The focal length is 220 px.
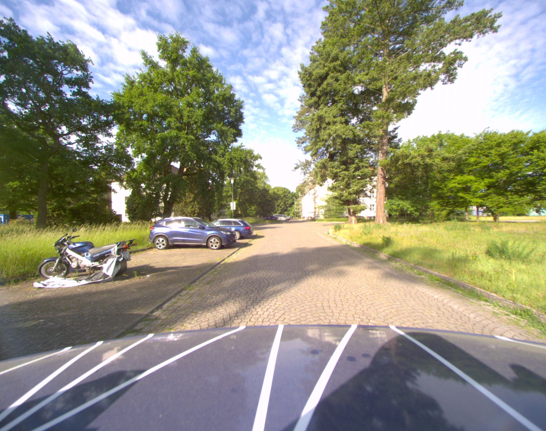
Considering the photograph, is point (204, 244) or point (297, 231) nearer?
point (204, 244)

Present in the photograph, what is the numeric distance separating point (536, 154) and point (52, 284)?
3449 cm

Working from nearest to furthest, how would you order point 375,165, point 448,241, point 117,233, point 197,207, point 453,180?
point 448,241, point 117,233, point 375,165, point 453,180, point 197,207

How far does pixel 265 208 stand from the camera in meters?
78.0

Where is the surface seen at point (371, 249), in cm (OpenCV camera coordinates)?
(447, 153, 960)

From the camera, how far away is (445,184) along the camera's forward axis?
85.1 ft

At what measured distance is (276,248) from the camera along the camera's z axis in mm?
11028

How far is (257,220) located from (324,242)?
35270 millimetres

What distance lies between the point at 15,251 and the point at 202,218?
5277cm

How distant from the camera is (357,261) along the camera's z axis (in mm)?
7724

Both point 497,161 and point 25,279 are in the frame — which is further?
point 497,161

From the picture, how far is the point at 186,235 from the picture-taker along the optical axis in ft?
34.7

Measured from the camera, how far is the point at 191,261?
866cm

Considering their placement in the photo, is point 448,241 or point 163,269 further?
point 448,241

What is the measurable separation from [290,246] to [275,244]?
1.27 metres

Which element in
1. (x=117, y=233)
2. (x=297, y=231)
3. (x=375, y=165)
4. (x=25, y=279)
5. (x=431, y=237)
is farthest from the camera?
(x=375, y=165)

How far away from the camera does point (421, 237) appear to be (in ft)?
35.5

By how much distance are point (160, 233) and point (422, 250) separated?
1127 centimetres

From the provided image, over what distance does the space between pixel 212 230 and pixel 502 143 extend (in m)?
31.9

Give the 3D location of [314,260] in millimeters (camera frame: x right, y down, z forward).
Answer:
(1558, 1679, 8019)

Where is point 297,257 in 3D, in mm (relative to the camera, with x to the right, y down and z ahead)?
(994, 1692, 8701)

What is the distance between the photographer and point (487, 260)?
6.09 meters

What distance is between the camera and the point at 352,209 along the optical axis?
21252 mm
